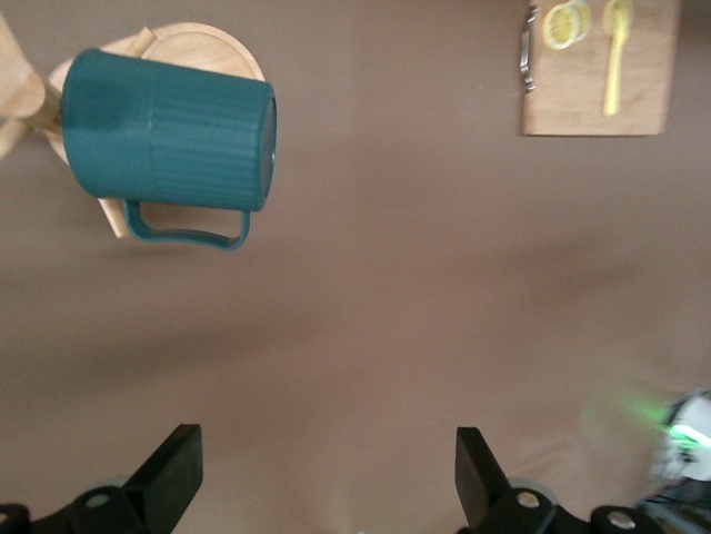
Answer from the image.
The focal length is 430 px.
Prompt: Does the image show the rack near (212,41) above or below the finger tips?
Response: above

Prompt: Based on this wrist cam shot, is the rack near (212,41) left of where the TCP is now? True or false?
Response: true

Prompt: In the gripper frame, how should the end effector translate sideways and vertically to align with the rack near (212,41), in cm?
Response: left 14.2 cm, up 27.6 cm

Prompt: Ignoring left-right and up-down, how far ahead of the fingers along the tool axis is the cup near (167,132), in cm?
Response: 7.2 cm

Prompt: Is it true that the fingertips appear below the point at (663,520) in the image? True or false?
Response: false

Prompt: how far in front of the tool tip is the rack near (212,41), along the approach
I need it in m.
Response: 0.305 m

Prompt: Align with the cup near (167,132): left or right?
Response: left

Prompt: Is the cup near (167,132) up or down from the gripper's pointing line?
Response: up

